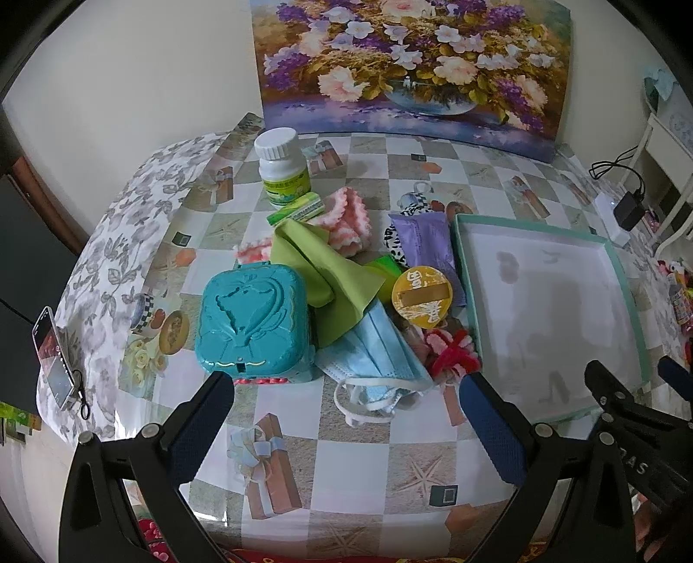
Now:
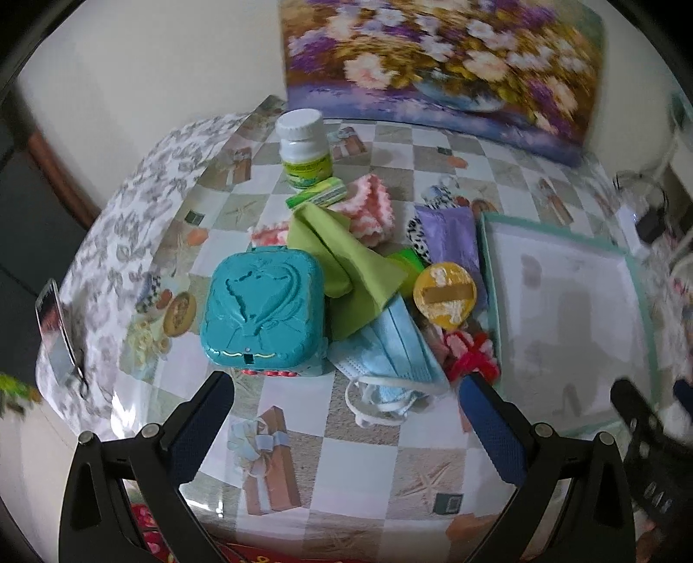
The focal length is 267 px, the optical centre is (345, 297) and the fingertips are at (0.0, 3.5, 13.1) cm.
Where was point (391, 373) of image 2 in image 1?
[376, 373]
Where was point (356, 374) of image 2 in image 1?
[343, 377]
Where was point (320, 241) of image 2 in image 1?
[301, 255]
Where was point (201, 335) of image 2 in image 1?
[195, 349]
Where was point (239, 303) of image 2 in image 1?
[229, 317]
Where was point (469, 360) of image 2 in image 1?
[450, 356]
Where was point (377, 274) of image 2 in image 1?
[356, 282]
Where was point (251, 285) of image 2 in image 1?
[239, 299]
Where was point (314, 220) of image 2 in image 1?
[294, 235]
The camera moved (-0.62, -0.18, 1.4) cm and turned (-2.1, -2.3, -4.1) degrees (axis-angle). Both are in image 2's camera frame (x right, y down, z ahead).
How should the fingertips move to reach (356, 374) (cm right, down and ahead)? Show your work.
In image 1: (343, 377)
Lens distortion: small
With the camera's turn undone = (343, 377) rotated by (2.1, 2.3, 4.1) degrees = (348, 366)
Shift in x = 348 - 356 = -8 px, too small to triangulate
Estimated depth ≈ 20.3 cm
Right of the camera ≈ 0.9 cm
Down from the camera ≈ 6.0 cm
Offset = (right, down, depth) - fingertips = (0.9, 6.0, 20.3) - (0.0, 3.5, 13.1) = (0.9, 2.5, 7.2) cm
Would the fingertips close on that exact spot? no
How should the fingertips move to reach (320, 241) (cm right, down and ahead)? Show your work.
In image 1: (301, 255)
Lens distortion: small
With the camera's turn undone = (301, 255) rotated by (2.1, 2.3, 4.1) degrees = (315, 243)
Shift in x = 315 - 320 = -5 px, too small to triangulate
Estimated depth ≈ 22.6 cm
Right of the camera = (x - centre x) * depth / focal length = (320 - 345) * 22.6 / 267 = -2.1 cm
Down from the camera = (y - centre y) * depth / focal length = (241 - 297) * 22.6 / 267 = -4.7 cm
Offset = (right, down, depth) - fingertips = (-2.1, -4.7, 22.6) - (0.0, 3.5, 13.1) = (-2.1, -8.2, 9.5) cm
Would the fingertips close on that exact spot? no
